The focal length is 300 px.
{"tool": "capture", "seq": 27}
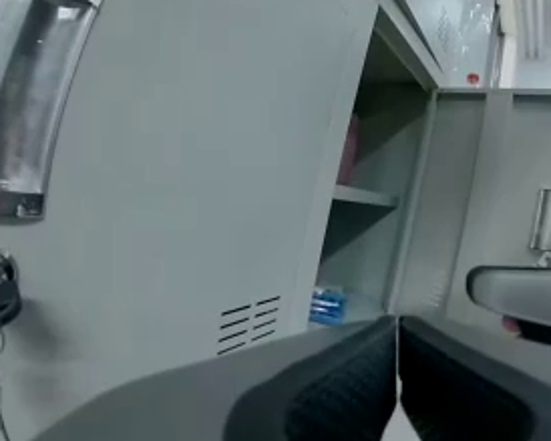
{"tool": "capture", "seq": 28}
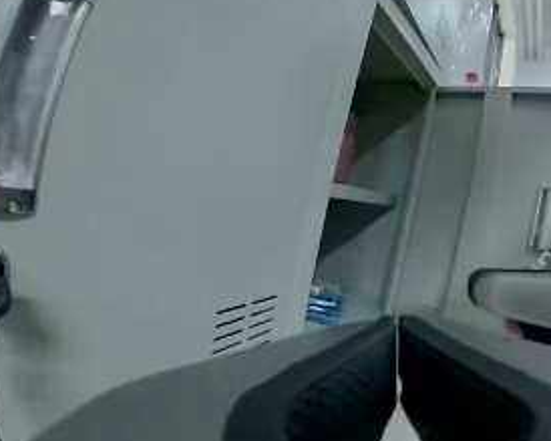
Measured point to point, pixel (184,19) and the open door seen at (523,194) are 18 inches apart.
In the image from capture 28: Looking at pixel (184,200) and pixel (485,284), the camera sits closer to pixel (485,284).
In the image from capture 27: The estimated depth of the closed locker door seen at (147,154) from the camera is 7 inches.
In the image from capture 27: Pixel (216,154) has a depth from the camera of 8 inches.
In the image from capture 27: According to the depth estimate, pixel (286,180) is 10 inches from the camera.
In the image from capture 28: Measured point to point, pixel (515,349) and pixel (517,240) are 15 inches apart.
